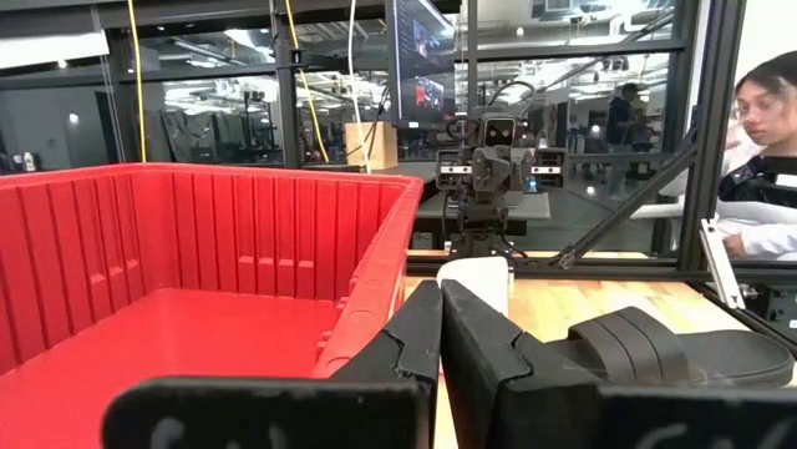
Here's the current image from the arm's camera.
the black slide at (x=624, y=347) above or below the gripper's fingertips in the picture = below
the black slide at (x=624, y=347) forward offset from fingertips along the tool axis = 23.0 centimeters
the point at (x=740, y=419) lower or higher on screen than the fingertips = lower
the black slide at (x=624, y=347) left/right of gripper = right
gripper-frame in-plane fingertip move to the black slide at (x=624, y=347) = 20.4 centimeters to the right and 18.5 centimeters down
